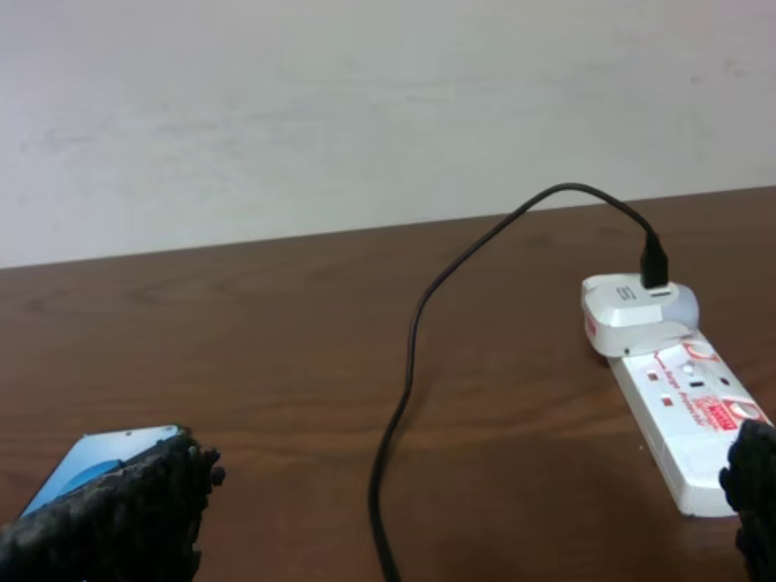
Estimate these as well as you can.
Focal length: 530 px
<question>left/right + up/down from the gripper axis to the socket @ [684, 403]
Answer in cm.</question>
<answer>right by 13, then down by 11</answer>
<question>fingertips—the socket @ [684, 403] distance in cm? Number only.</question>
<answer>24</answer>
